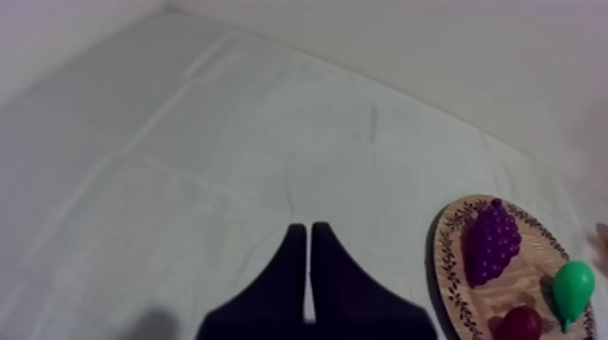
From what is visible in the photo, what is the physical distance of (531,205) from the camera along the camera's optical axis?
0.521 metres

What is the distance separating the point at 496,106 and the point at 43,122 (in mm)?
770

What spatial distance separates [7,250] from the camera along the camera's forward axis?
0.239 metres

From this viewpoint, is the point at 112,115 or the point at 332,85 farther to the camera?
the point at 332,85

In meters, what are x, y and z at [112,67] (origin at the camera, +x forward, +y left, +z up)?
(0.476, 0.303, 0.167)

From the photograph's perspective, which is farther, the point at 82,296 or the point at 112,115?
the point at 112,115

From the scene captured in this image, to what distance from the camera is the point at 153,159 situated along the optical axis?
0.375 metres

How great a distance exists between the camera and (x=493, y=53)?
0.559 meters

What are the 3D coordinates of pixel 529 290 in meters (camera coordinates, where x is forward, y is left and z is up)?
(0.361, -0.289, -0.151)

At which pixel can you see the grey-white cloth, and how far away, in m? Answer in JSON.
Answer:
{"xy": [227, 136], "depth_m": 0.436}

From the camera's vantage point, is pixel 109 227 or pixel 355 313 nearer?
pixel 355 313

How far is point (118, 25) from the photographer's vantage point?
0.545 metres

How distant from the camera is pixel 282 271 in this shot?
0.292 ft

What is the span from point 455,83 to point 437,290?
1.417ft

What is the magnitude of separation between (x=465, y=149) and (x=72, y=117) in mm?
620

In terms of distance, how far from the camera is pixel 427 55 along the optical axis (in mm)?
599

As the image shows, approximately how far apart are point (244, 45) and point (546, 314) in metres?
0.650

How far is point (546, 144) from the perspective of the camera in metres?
0.630
